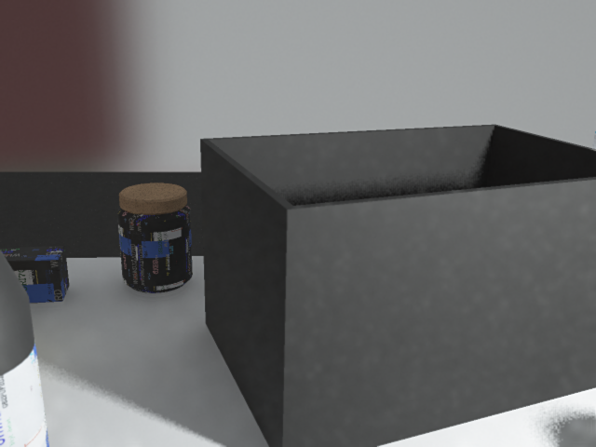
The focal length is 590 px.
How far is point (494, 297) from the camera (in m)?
0.386
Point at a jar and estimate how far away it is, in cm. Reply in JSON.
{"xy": [155, 237], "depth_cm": 57.0}
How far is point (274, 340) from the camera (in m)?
0.353
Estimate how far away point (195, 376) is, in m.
0.459
